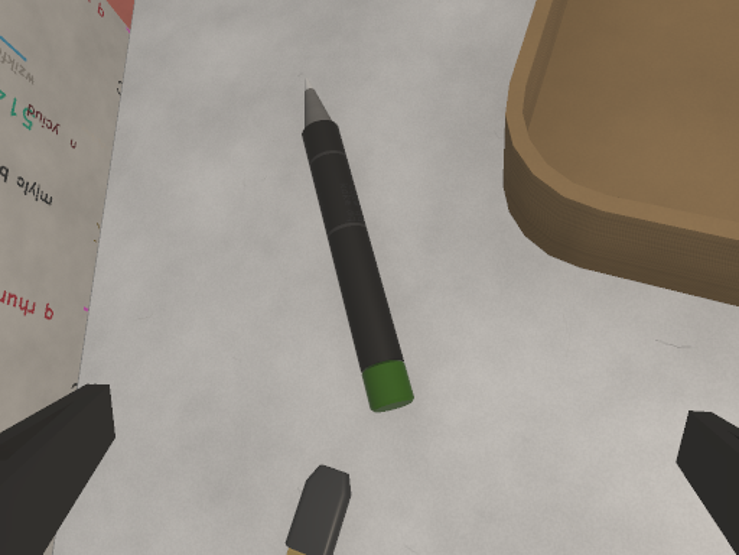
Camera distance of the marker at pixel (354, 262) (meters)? Maybe 0.201m.
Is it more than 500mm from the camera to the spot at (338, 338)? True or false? false
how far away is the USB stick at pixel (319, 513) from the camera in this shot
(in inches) Roughly 7.2in from the viewpoint.
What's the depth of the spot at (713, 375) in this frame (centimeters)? 18.1cm from the camera.
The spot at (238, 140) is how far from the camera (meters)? It's roughly 0.246m from the lens.
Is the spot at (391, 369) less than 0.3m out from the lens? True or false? true
